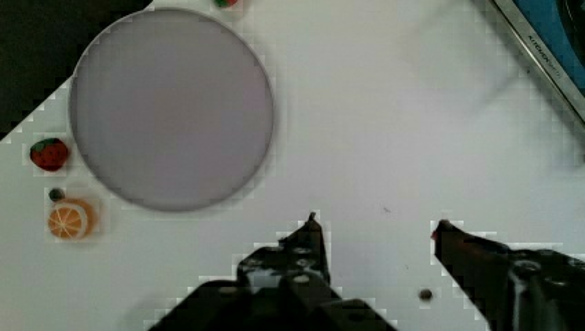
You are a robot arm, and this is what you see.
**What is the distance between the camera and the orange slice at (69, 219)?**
It's 51.2 centimetres away.

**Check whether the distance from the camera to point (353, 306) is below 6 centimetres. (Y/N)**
N

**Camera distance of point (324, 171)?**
About 52.4 centimetres.

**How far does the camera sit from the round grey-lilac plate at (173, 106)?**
I'd say 50.2 centimetres.

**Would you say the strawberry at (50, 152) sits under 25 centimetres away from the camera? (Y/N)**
N

